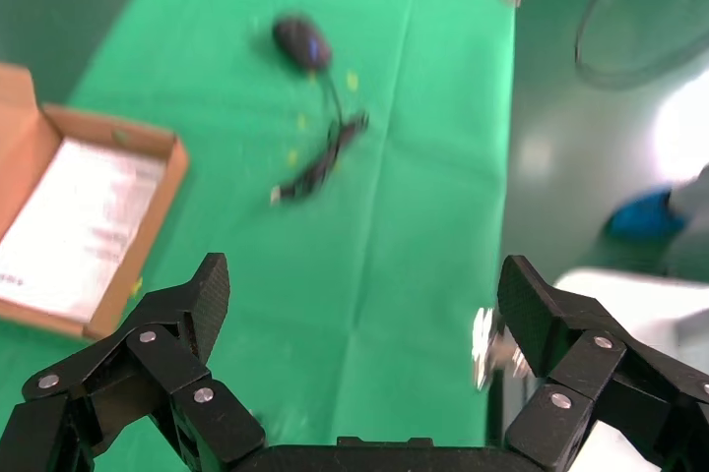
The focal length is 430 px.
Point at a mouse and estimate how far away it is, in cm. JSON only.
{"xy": [303, 44], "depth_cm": 57.2}
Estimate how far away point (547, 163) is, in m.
0.616
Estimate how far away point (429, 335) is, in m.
0.449
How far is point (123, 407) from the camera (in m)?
0.101
